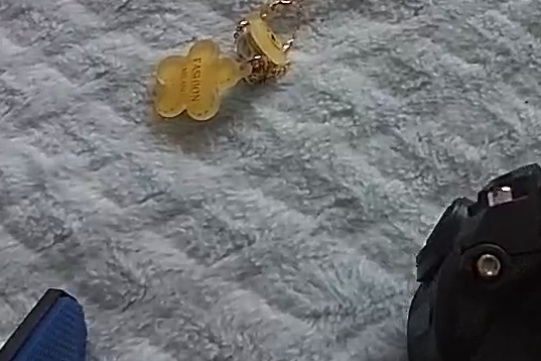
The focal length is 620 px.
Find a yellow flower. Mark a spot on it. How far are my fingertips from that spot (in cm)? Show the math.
Where the fingertips would meet: pixel (334, 284), depth ~ 13.1 cm
Yellow flower: pixel (191, 83), depth ~ 13.6 cm
Ahead = object depth - fingertip depth = 13.6 - 13.1 = 0.5 cm
Right of the fingertips ~ -3.2 cm
Down from the fingertips ~ -4.4 cm
Distance = sqrt(ahead**2 + right**2 + down**2) = sqrt(0.5**2 + (-3.2)**2 + (-4.4)**2) = 5.5 cm
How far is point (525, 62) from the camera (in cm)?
14.7
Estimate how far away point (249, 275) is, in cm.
11.5
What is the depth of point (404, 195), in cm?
12.6
